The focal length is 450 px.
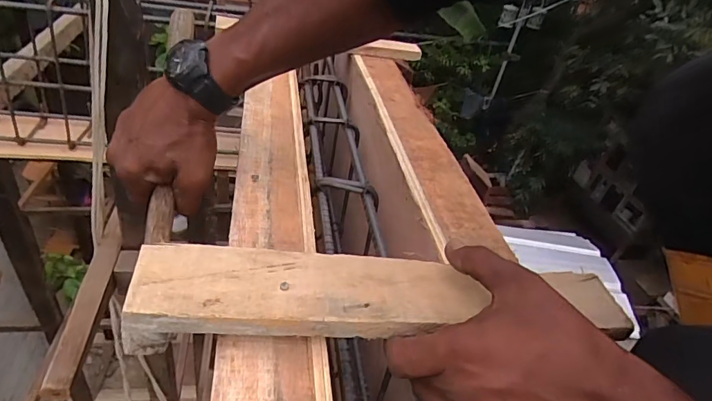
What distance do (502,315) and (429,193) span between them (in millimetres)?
203

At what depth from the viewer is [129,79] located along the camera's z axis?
0.667m

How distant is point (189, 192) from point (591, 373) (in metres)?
0.316

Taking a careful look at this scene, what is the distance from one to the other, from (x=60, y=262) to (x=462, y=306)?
2.662 metres

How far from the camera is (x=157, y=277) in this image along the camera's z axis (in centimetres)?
26.9

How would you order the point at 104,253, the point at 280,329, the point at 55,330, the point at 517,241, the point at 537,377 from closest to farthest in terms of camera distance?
the point at 537,377, the point at 280,329, the point at 104,253, the point at 55,330, the point at 517,241

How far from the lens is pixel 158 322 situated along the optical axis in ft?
0.837

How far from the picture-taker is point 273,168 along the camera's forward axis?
43.8 cm

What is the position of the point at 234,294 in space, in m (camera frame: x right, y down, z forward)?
(-0.074, 0.057, 0.273)

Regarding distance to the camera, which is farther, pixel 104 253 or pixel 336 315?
pixel 104 253

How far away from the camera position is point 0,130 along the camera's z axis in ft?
3.579

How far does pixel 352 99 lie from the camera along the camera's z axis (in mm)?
731

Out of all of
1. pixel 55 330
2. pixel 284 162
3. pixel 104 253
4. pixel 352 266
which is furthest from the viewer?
pixel 55 330

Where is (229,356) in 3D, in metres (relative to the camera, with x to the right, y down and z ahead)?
(-0.077, 0.094, 0.273)

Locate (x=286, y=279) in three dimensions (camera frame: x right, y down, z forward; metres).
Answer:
(-0.046, 0.051, 0.292)

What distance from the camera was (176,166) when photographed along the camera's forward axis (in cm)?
36.8

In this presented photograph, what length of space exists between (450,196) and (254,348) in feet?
0.845

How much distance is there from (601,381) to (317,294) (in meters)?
0.163

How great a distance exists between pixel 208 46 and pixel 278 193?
13.7cm

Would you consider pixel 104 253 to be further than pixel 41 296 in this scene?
No

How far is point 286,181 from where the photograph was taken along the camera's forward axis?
16.82 inches

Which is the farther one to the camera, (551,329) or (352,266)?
(352,266)

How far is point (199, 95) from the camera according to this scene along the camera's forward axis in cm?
35.1
